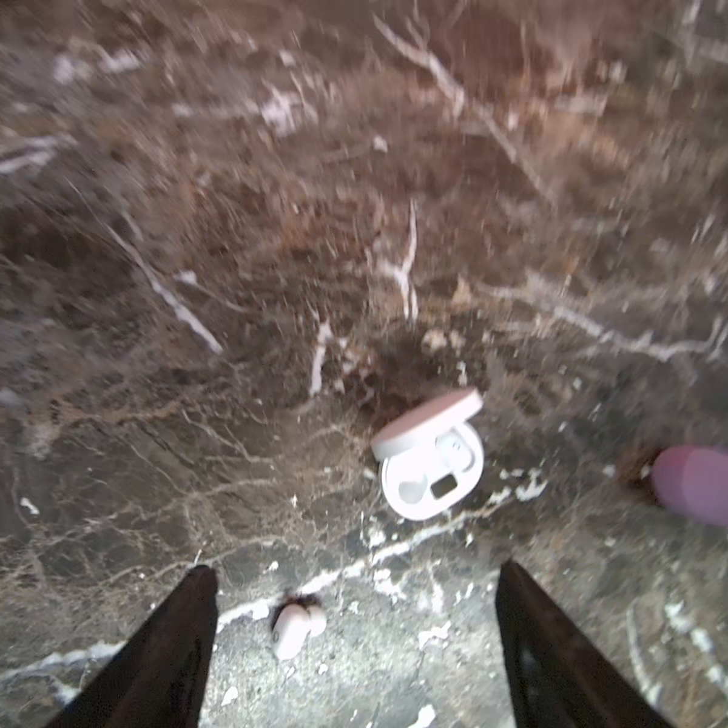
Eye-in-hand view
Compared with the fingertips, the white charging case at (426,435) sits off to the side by 3.5 cm right.
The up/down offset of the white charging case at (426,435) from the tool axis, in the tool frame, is 2.6 cm down.
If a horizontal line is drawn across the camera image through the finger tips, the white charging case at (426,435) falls above it.
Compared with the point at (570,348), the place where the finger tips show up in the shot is lower.
